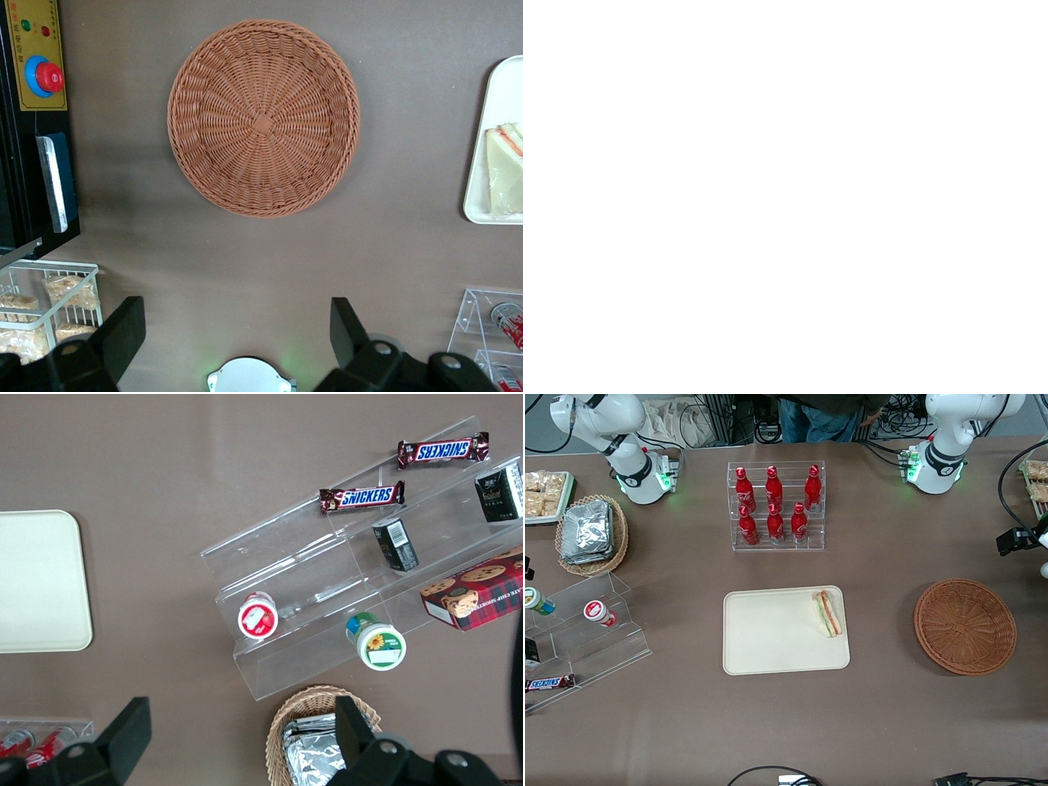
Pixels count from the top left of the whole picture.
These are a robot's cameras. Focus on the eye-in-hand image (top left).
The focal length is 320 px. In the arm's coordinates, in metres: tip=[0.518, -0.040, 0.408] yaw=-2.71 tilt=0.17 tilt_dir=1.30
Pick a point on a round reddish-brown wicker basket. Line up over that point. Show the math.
Round reddish-brown wicker basket: pixel (263, 119)
Going straight down, the gripper lands at: (280, 163)
Gap right in the image ≈ -0.027 m
Gap up in the image ≈ 0.074 m
Image right, in the arm's axes = (cos(yaw), sin(yaw)) = (cos(-2.71), sin(-2.71)) = (-0.908, -0.418)
Image up, in the arm's axes = (-sin(yaw), cos(yaw)) = (0.418, -0.908)
Move = gap right · image right + gap up · image up = -0.027 · (-0.908, -0.418) + 0.074 · (0.418, -0.908) = (0.055, -0.056) m
Target = tip + move = (0.518, -0.040) + (0.055, -0.056) = (0.573, -0.096) m
Length of the move = √(0.055² + (-0.056)²) = 0.078 m
Lined up to begin with (within 0.02 m)? 0.078 ≥ 0.02, so no
